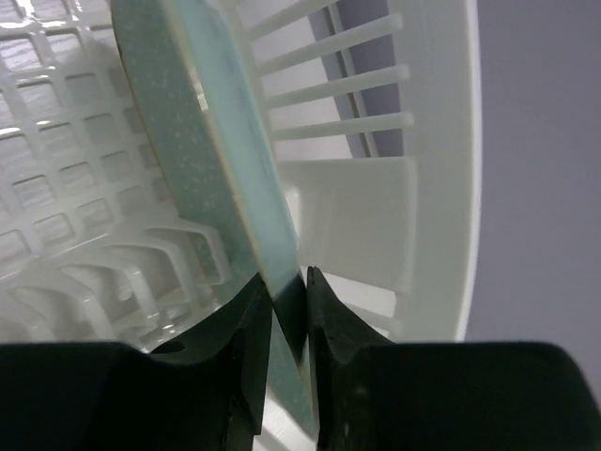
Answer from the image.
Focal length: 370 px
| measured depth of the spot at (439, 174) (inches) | 7.0 |
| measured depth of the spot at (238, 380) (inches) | 2.7 |
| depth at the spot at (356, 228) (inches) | 8.8 |
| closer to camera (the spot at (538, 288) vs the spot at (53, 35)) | spot at (53, 35) |
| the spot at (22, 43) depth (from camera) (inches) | 7.1 |
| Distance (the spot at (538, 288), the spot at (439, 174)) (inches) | 9.6 |
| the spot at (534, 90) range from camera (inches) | 10.3 |
